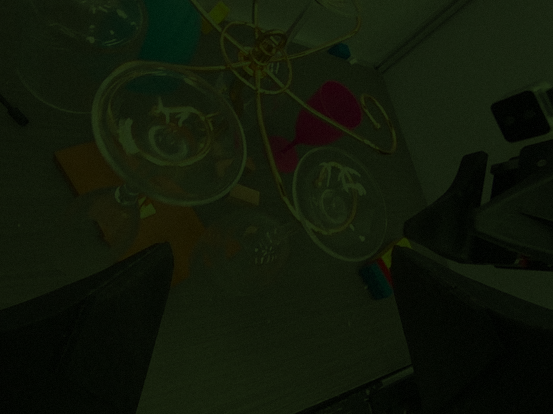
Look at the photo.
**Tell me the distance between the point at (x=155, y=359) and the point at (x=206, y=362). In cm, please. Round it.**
6

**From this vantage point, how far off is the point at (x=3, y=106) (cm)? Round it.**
45

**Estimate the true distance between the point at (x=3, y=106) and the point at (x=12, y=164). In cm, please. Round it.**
8

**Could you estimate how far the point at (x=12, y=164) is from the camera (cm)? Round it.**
44

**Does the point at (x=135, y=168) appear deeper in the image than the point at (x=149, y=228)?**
No.

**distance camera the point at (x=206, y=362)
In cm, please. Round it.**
47

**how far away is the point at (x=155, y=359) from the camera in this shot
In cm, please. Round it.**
44

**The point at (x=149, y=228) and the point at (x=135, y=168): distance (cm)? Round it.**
35

